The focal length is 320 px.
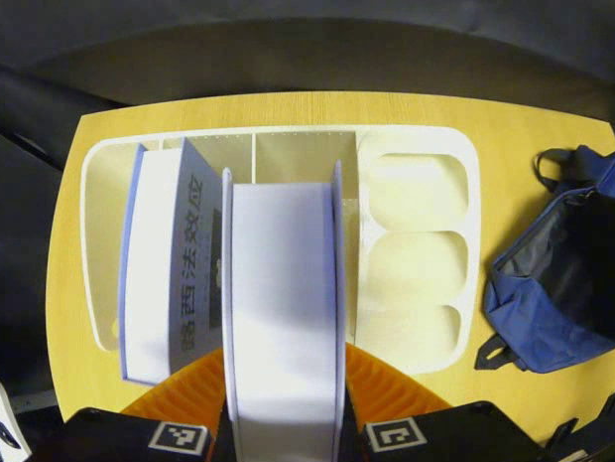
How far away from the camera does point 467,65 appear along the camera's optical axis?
0.338 m

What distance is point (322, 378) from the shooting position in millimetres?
99

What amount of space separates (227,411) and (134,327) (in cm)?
10.6

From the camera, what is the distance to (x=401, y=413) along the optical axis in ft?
0.267

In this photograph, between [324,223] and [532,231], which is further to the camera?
[532,231]

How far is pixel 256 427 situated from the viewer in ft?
0.296

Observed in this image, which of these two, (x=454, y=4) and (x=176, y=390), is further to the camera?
(x=454, y=4)

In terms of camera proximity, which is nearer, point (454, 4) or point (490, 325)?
point (454, 4)

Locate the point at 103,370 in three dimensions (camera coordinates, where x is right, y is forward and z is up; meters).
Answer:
(-0.328, 0.390, -0.269)

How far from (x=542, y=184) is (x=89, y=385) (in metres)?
0.863

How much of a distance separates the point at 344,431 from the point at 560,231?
434 mm

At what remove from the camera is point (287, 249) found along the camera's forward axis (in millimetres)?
112

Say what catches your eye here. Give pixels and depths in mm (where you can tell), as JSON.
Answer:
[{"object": "white bookshelf", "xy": [418, 148]}, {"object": "blue schoolbag", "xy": [549, 317]}, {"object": "book", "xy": [282, 296], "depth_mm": 107}, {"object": "light wooden table", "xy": [292, 109], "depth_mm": 441}]

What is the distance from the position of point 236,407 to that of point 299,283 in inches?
2.21

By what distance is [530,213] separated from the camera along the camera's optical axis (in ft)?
1.346

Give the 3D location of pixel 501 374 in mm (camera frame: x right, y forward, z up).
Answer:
(317, 390, -269)

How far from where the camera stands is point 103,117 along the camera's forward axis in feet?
1.505

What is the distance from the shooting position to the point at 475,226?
231mm
